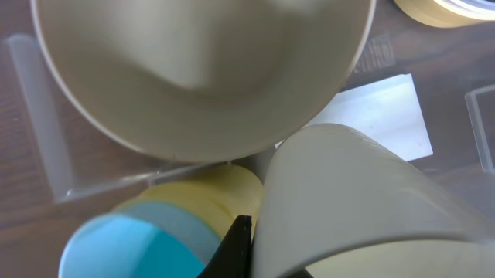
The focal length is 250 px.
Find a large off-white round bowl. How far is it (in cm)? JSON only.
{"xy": [198, 77], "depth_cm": 19.7}
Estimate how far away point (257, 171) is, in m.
0.21
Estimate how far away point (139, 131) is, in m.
0.14
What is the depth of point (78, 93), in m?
0.13
